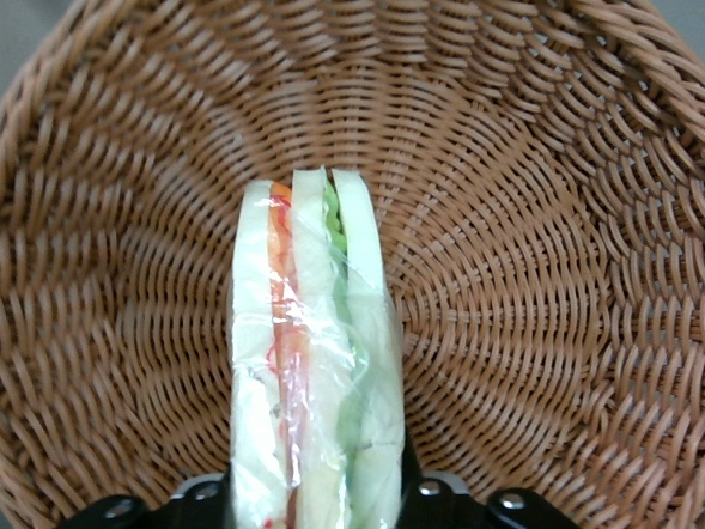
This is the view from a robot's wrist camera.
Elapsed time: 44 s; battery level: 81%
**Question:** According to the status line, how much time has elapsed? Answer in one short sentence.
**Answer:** The elapsed time is 44 s.

**Question:** In this image, which is closer: pixel (62, 217) or the sandwich @ (313, 368)?
**Answer:** Should be the sandwich @ (313, 368).

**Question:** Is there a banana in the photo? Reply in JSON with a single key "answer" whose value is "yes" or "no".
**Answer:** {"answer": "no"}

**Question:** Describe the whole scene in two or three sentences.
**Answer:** A sandwich in clear plastic wrap is seen from above against the inside of a round, brown woven basket. The sandwich has white bread with a reddish-orange filling layer and a green one. Black gripper parts with silver screws are visible at the bottom edge of the photo.

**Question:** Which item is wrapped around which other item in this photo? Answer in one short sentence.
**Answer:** Clear plastic wrap is around the sandwich.

**Question:** For this image, determine the depth of pixel (627, 498). Roughly is fine.
**Answer:** I'd say 175 millimetres.

